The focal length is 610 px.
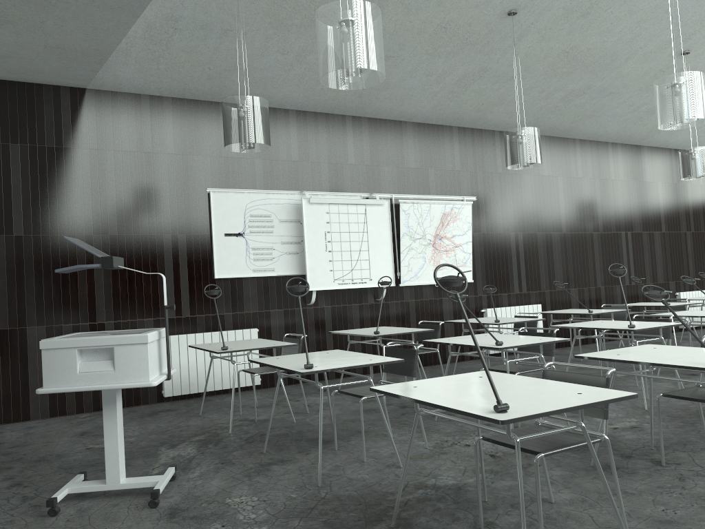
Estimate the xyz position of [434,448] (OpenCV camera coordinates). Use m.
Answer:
(0.55, 1.24, 4.14)

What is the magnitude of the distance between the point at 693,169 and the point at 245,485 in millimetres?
6748

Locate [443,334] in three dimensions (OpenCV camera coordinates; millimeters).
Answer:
(1218, 933, 8154)

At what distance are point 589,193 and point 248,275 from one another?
5874 millimetres

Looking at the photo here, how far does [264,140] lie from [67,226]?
2.55 meters

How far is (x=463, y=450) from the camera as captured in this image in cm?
404

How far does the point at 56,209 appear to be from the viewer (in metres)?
5.96

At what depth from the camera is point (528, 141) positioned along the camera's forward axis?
240 inches

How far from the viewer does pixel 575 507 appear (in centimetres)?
298

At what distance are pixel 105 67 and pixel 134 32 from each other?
1.94 ft

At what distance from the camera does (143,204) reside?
637 cm

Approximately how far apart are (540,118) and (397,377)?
14.3ft

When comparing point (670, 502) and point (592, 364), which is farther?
point (592, 364)

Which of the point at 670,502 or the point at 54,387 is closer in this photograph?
the point at 670,502

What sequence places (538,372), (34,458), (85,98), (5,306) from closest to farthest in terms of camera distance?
(34,458) < (5,306) < (85,98) < (538,372)

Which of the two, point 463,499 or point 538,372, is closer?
point 463,499

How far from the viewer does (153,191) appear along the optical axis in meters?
6.44

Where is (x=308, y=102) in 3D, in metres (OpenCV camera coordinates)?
(-0.53, -1.92, 7.26)

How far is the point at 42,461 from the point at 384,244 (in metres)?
4.43

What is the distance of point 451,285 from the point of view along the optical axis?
235cm

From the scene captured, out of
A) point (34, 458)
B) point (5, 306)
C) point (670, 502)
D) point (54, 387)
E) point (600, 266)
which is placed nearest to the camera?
point (670, 502)

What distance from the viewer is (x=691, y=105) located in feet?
15.1

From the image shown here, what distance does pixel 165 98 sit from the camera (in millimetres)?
6600
